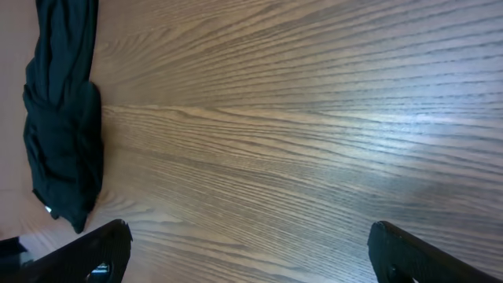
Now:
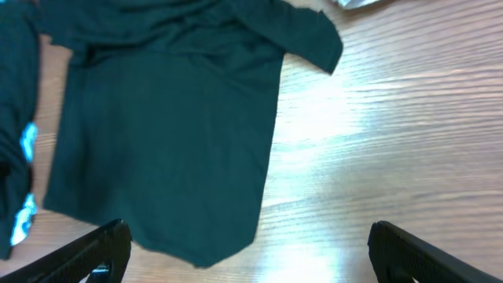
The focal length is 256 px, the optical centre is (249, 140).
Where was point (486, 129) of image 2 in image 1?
out of view
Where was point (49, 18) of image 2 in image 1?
out of view
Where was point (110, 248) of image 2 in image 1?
on the gripper
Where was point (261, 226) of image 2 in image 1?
out of view
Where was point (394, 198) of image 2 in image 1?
out of view
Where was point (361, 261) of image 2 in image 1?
out of view
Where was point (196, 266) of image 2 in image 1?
out of view
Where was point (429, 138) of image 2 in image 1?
out of view
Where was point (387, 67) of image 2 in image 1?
out of view
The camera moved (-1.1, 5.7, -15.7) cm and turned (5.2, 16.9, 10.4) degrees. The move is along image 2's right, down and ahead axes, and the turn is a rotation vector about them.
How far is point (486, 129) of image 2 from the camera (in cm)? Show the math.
In image 1: out of view, so can't triangulate
Depth by eye ≈ 32.8 cm
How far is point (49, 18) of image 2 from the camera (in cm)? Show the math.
In image 1: out of view, so can't triangulate
Depth by eye ≈ 55.8 cm
